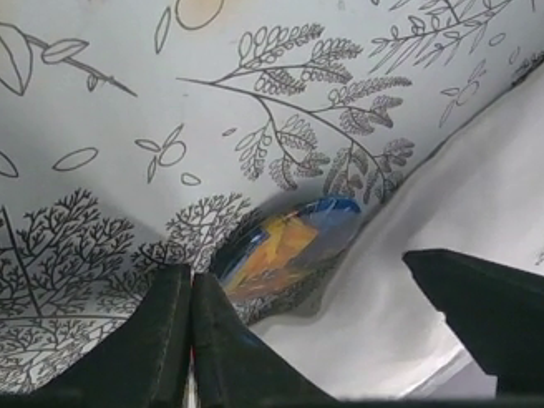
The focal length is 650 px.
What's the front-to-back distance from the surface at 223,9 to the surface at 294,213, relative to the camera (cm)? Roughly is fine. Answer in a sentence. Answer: From the camera, the surface at 294,213 is more distant than the surface at 223,9 by 6 cm.
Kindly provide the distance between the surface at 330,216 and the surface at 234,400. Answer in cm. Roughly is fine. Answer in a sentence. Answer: A straight line from the surface at 330,216 to the surface at 234,400 would be 10 cm long.
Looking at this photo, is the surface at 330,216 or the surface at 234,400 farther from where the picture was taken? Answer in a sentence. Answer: Checking the surface at 330,216 against the surface at 234,400, the farther from the camera turns out to be the surface at 330,216.
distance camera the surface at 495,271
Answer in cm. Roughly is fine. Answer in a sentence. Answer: From the lens, the surface at 495,271 is about 18 cm away.
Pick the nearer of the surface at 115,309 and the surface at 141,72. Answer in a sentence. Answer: Measured from the camera, the closer of the surface at 115,309 and the surface at 141,72 is the surface at 141,72.
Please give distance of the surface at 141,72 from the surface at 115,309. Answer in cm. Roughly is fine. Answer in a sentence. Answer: The distance separating the surface at 141,72 and the surface at 115,309 is roughly 7 cm.
